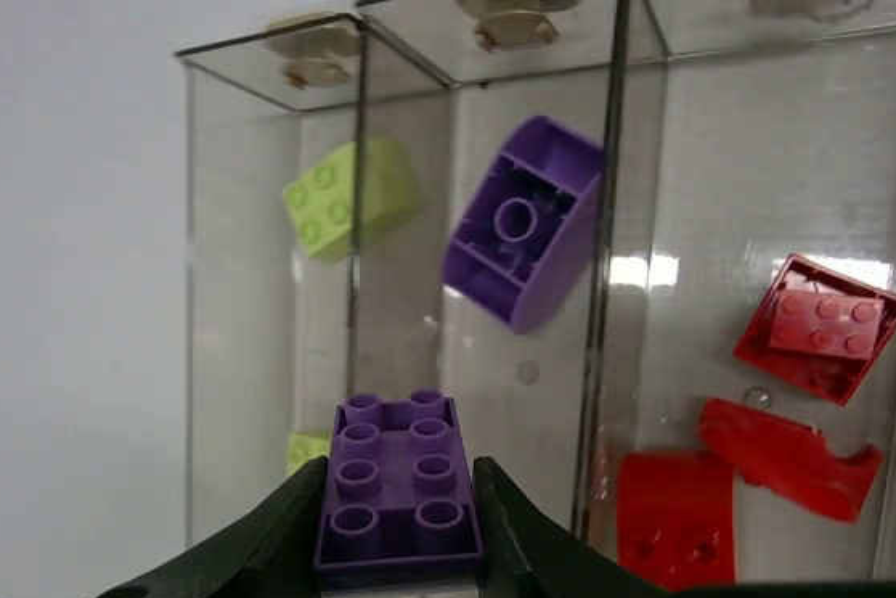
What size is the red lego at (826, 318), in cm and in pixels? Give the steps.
Physical span ≈ 3.1 cm
Opposite edges: (795, 385), (846, 277)
Span in pixels = √((846 − 795)² + (385 − 277)²) = 119 px
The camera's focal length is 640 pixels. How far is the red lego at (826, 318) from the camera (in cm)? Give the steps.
Distance = focal length × physical span ÷ span in pixels = 640 × 3.1 ÷ 119 = 16.7 cm
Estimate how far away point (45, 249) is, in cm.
38.9
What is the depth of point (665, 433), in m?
0.21
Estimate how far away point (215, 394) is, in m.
0.33
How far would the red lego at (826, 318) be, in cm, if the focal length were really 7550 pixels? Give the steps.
Distance = focal length × physical span ÷ span in pixels = 7550 × 3.1 ÷ 119 = 196.7 cm
